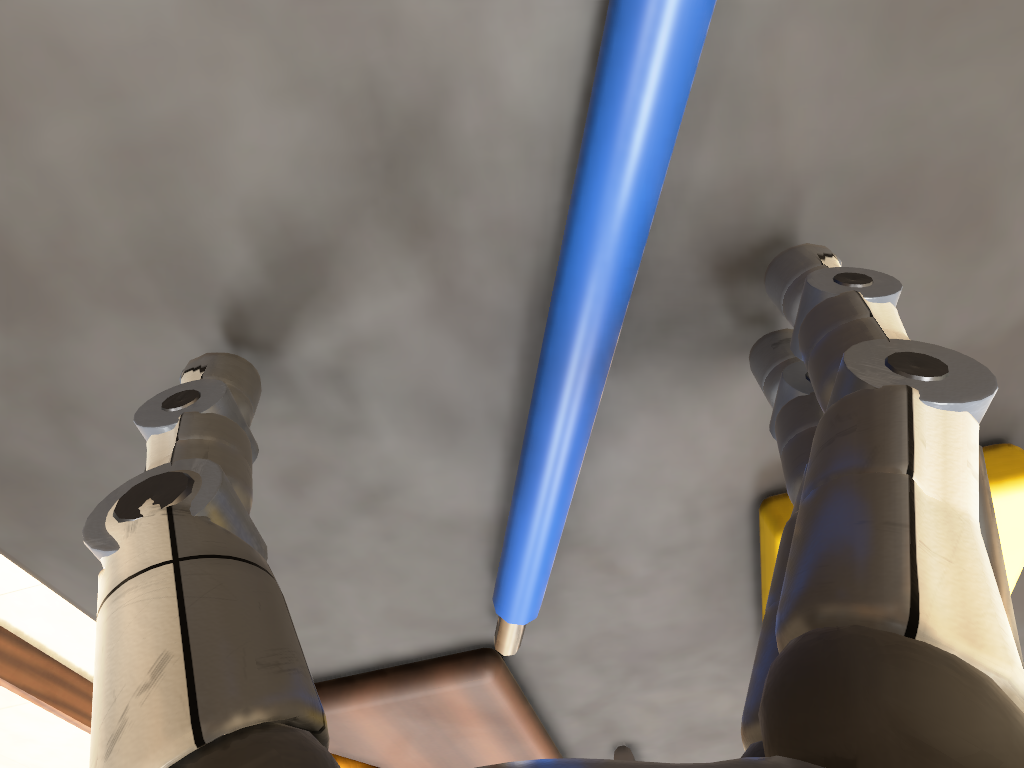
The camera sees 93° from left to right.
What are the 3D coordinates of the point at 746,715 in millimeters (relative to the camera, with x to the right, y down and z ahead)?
(30, 42, 61)

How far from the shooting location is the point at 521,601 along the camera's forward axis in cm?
17.9

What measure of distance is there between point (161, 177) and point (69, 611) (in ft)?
7.406

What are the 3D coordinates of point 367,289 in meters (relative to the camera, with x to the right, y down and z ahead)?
(-0.039, -0.026, 0.131)

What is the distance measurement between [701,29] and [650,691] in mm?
292

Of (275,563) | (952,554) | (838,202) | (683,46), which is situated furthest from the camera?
(275,563)

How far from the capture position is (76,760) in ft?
7.440

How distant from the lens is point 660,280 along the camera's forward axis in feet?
0.438

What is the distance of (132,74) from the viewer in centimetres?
10.3

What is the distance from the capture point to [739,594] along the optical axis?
0.216 metres

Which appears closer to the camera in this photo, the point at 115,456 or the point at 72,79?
the point at 72,79

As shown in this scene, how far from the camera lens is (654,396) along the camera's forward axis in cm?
15.5

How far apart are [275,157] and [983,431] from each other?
23.8 cm

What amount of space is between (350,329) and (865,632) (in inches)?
5.05

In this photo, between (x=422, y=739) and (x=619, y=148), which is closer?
(x=619, y=148)

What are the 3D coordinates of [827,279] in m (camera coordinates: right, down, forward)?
(0.064, -0.021, 0.097)

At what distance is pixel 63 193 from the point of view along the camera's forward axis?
0.115 m

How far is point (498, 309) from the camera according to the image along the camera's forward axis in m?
0.136

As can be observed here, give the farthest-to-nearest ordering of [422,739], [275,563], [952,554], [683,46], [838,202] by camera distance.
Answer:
[422,739] → [275,563] → [838,202] → [683,46] → [952,554]

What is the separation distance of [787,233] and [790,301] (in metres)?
0.033

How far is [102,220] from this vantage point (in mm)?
119

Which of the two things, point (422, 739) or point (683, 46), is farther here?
point (422, 739)
